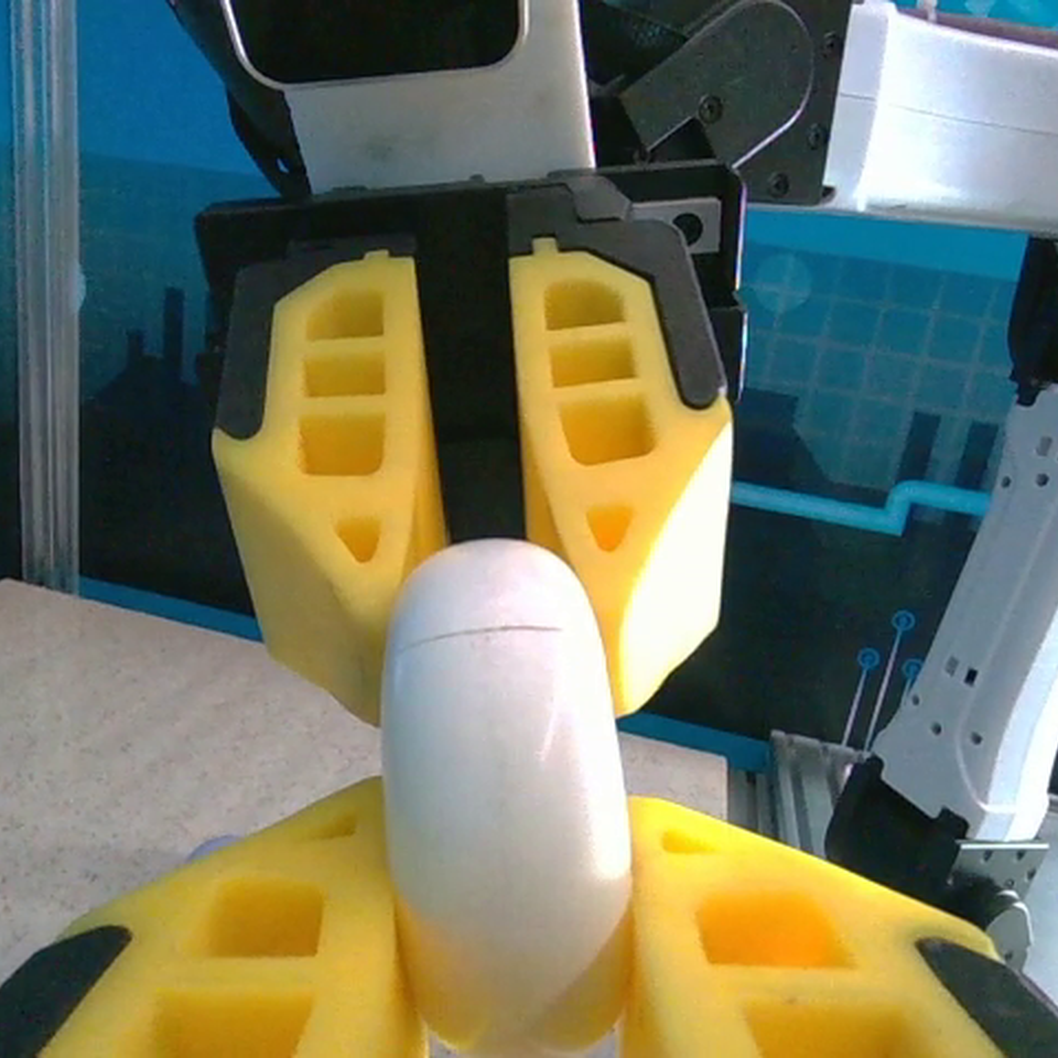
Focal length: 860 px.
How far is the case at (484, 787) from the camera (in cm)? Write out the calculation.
Physical span ≈ 1.9 cm
Endpoints: (383, 799), (622, 772)
Span in pixels = √((622 - 383)² + (799 - 772)²) = 241 px
Distance from the camera = focal length · physical span / span in pixels = 860 · 1.9 / 241 = 6.8 cm
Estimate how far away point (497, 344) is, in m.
0.151
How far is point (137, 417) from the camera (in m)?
0.830
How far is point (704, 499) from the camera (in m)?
0.100
